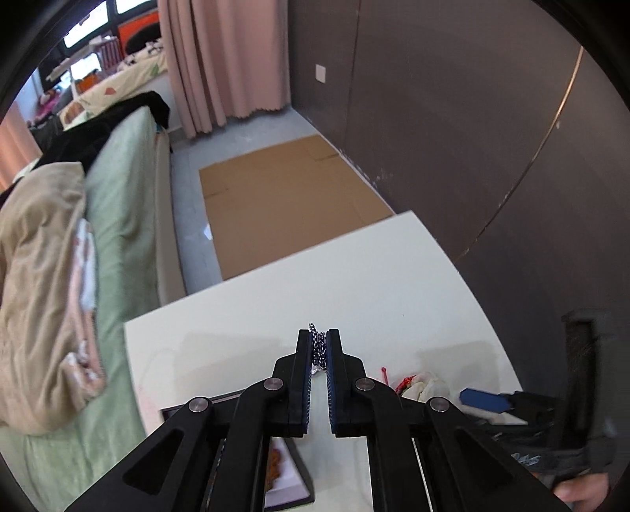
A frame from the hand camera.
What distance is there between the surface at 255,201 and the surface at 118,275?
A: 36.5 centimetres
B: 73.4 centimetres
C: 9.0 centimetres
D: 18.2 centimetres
B: 73.4 centimetres
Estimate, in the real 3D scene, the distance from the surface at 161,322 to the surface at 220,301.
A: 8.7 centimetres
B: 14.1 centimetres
A: 8.7 centimetres
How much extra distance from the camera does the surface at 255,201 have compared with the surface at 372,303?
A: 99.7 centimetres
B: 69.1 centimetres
B: 69.1 centimetres
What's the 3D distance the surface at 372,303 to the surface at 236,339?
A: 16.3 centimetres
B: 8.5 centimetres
A: 16.3 centimetres
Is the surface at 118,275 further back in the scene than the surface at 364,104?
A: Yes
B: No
B: No
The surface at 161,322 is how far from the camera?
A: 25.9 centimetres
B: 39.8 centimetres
A: 25.9 centimetres
